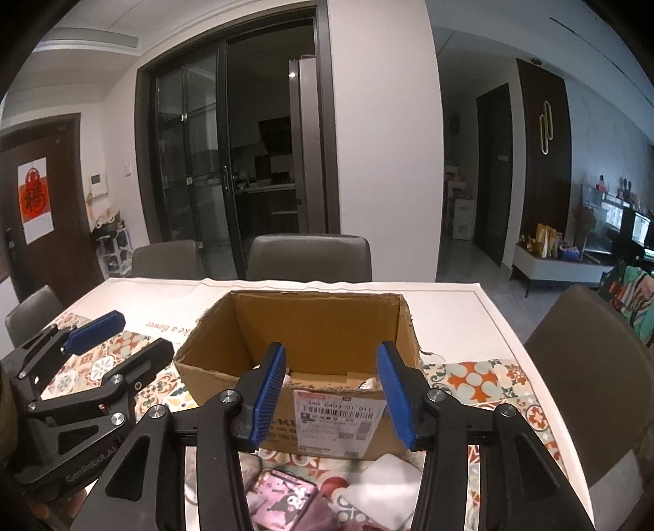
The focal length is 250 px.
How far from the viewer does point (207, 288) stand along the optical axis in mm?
672

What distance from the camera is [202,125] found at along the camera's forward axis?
132.1cm

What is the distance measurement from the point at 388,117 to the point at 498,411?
139.9cm

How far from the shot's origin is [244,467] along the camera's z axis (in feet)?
0.713

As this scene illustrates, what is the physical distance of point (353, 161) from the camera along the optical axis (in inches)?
48.88

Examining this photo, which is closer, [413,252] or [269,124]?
[413,252]

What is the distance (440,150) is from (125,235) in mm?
2433

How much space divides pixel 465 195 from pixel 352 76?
2.752 m

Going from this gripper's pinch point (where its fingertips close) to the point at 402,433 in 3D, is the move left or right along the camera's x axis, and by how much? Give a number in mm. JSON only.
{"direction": "right", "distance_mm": 23}

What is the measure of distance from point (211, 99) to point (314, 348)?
177.0cm

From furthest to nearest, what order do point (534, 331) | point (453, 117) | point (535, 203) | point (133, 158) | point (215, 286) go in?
1. point (453, 117)
2. point (535, 203)
3. point (133, 158)
4. point (215, 286)
5. point (534, 331)

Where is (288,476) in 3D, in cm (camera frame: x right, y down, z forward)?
(-4.4, 20.4, 20.3)

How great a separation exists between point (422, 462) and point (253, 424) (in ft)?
0.879

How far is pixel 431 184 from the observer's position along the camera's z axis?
1.226 meters

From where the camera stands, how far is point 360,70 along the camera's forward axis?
3.249 ft

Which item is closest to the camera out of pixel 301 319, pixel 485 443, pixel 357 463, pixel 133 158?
pixel 485 443

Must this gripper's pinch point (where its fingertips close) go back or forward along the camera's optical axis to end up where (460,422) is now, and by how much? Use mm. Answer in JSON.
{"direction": "back", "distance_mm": 67}

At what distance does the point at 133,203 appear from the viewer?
1.517 metres

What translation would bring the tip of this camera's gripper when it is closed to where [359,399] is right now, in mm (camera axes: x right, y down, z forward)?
(21, 53, 47)

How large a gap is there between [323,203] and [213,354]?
1314 millimetres

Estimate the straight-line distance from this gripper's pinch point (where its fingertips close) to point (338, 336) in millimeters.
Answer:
204

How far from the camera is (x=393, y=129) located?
44.32 inches

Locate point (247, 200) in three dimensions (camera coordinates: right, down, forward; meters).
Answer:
(-1.192, -1.164, 3.366)

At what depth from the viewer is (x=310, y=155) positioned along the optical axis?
1400 millimetres

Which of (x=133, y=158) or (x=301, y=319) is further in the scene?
(x=133, y=158)

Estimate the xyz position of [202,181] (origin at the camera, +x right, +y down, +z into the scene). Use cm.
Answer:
(-90.6, -70.8, 151.8)

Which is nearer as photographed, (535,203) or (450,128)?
(535,203)
